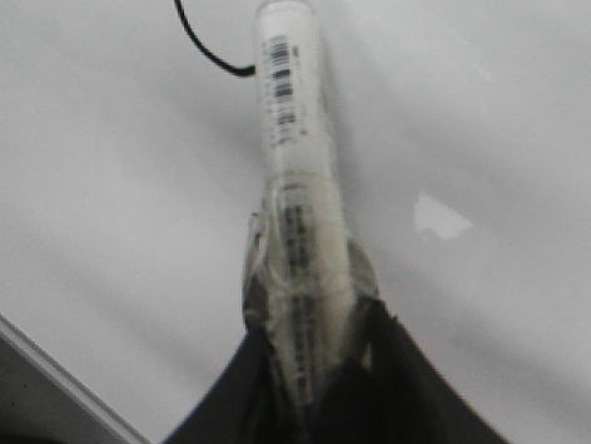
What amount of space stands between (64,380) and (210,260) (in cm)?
16.3

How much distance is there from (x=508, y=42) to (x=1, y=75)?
0.18 metres

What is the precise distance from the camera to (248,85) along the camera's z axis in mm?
167

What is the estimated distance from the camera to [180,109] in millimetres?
185

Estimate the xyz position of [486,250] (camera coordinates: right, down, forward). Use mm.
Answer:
(48, 7, 153)

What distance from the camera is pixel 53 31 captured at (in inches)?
7.78

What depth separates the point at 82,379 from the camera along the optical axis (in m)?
0.32

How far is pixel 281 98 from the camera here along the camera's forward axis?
12.8 cm

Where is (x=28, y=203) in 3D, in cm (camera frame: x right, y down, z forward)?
(-11.0, -0.8, 25.9)

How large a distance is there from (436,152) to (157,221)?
0.363 feet

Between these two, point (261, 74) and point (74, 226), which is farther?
point (74, 226)

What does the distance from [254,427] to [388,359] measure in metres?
0.03

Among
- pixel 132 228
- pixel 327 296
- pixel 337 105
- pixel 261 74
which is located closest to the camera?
pixel 327 296

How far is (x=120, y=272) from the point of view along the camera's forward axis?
249 millimetres

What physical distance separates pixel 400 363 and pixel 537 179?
0.208 ft

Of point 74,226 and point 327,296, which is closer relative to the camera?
point 327,296

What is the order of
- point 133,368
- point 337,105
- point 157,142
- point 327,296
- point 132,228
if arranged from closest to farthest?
point 327,296 → point 337,105 → point 157,142 → point 132,228 → point 133,368

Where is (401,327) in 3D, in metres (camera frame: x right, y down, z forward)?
(0.019, 0.019, 0.113)

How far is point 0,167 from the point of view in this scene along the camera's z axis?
25.6 centimetres

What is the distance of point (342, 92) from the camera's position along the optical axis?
154 mm

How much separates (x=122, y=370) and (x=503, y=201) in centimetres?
21.0

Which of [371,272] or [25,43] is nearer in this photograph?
[371,272]

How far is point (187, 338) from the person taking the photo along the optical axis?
0.25 metres
